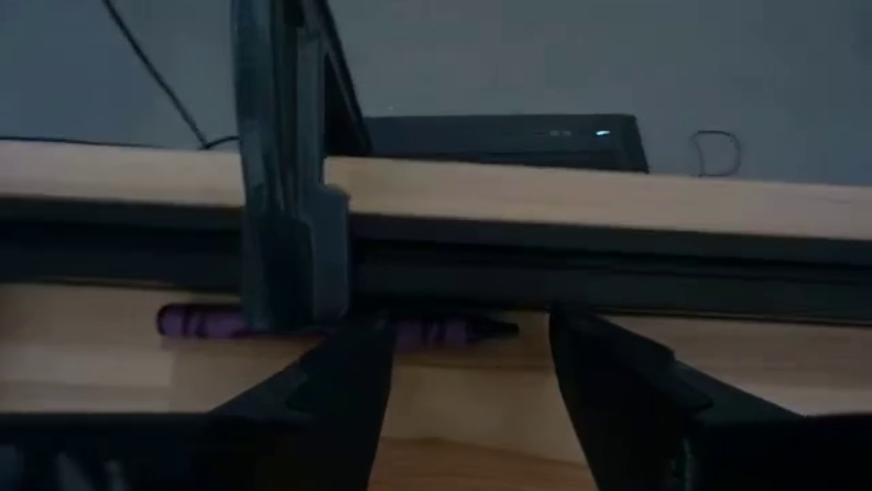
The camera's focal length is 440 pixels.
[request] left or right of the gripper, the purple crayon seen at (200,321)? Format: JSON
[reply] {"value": "left"}
